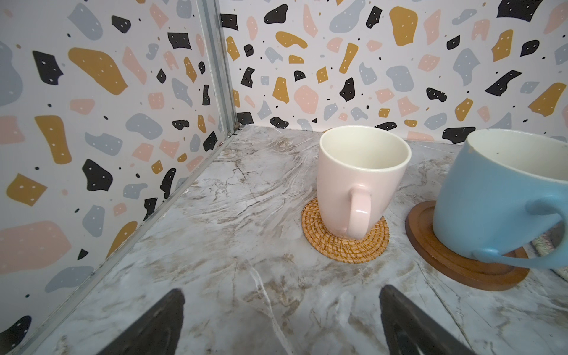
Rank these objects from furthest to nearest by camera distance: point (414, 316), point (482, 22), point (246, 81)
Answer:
1. point (246, 81)
2. point (482, 22)
3. point (414, 316)

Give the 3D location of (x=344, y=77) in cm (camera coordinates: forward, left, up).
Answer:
(42.4, -13.6, 21.8)

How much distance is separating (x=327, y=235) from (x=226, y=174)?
0.658 ft

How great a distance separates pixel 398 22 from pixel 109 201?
0.546 m

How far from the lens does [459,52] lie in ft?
1.171

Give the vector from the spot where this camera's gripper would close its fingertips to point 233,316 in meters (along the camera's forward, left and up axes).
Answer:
(0.090, 0.042, -0.061)

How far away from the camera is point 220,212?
282 millimetres

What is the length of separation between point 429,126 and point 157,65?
544 mm

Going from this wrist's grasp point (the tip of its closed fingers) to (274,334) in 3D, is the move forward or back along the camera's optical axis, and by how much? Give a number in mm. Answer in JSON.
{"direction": "forward", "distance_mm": 79}

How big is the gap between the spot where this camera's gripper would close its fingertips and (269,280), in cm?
12.1

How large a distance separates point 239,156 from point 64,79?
0.241 m

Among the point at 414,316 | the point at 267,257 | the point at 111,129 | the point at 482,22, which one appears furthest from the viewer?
the point at 482,22

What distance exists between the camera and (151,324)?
0.072m

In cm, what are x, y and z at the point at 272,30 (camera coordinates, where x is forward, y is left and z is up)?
(40.7, 1.7, 30.0)

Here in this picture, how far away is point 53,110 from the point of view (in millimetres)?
218

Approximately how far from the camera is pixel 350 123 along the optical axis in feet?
1.557

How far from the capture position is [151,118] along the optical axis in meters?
0.332

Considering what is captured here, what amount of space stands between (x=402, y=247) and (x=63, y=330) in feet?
1.144

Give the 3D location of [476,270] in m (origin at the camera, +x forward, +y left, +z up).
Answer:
(0.201, -0.198, -0.078)

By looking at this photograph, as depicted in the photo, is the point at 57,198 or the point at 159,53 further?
the point at 159,53

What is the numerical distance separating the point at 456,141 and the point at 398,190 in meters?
0.266

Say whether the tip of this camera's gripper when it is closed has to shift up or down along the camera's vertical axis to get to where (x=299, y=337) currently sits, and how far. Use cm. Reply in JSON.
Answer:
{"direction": "down", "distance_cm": 6.9}

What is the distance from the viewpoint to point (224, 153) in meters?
0.402

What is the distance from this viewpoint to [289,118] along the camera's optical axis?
50.7cm

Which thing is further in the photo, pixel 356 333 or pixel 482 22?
pixel 482 22

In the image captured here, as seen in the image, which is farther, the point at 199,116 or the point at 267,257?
the point at 199,116

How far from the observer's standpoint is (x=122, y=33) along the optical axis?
275 mm
